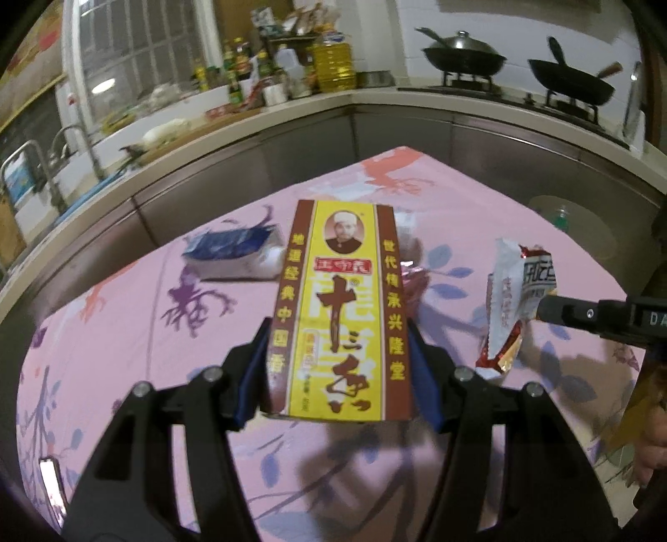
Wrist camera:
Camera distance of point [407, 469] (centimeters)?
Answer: Around 13 cm
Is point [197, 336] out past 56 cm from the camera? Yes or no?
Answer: No
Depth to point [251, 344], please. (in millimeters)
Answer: Around 90 mm
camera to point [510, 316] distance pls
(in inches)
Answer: Around 5 in
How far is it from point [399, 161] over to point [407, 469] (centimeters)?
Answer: Around 49 cm
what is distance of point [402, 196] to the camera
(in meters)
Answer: Around 0.38 m
